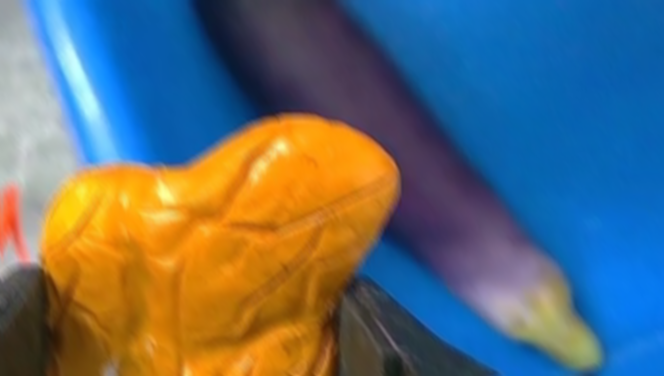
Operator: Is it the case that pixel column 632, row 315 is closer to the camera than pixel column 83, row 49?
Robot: no
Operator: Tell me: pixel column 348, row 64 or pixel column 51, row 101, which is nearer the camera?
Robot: pixel column 348, row 64
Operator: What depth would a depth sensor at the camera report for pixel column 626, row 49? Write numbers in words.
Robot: thirty-two centimetres
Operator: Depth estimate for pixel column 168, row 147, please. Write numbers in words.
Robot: twenty-three centimetres
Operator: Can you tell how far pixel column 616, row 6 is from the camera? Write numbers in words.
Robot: thirty-three centimetres
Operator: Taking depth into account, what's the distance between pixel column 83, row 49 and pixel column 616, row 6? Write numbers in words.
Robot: twenty centimetres
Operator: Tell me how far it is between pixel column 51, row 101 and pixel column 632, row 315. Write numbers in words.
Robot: twenty-four centimetres
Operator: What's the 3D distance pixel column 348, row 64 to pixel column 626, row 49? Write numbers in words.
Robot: eleven centimetres
